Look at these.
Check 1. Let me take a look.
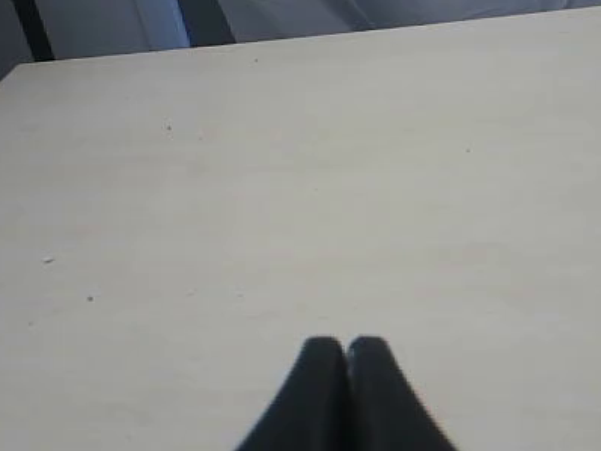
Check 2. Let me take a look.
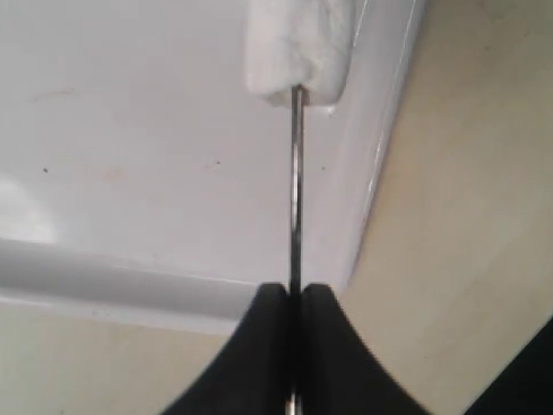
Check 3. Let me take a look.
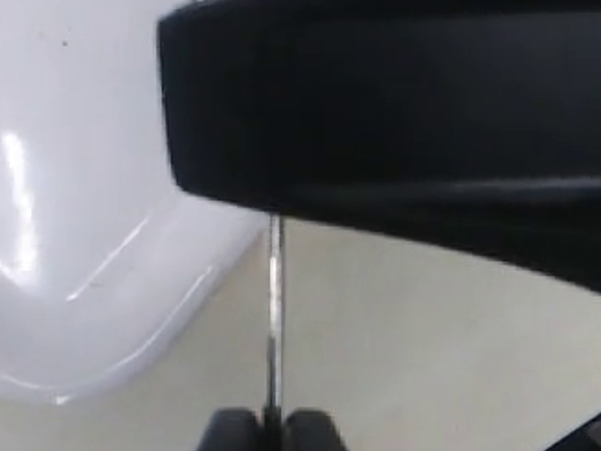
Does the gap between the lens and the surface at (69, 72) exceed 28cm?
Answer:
No
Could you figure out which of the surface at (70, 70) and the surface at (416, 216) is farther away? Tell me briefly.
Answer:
Looks like the surface at (70, 70).
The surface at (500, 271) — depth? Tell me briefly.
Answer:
Roughly 29.2cm from the viewpoint.
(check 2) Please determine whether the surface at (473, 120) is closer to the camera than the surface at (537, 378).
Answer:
Yes
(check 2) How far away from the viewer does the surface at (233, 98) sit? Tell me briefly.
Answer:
Roughly 20.3cm from the viewpoint.
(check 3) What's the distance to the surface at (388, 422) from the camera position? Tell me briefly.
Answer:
Roughly 26.3cm.
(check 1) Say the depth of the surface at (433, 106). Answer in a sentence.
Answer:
The surface at (433, 106) sits about 52.4cm away.
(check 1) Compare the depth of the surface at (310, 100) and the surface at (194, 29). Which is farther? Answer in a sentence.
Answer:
The more distant is the surface at (194, 29).
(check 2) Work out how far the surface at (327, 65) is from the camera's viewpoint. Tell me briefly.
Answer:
Roughly 9.8cm from the viewpoint.
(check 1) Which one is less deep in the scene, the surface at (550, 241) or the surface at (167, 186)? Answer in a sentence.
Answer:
It looks like the surface at (550, 241) is nearer.
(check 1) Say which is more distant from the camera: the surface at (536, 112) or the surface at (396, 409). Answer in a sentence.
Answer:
The more distant is the surface at (536, 112).
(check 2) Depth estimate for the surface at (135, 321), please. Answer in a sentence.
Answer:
Its depth is about 20.5cm.
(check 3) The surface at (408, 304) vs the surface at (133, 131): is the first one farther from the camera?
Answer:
Yes
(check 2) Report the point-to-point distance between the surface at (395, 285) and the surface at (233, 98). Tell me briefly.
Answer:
Around 10.3cm.
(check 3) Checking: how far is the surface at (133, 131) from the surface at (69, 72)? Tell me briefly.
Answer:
Straight line: 1.9cm.
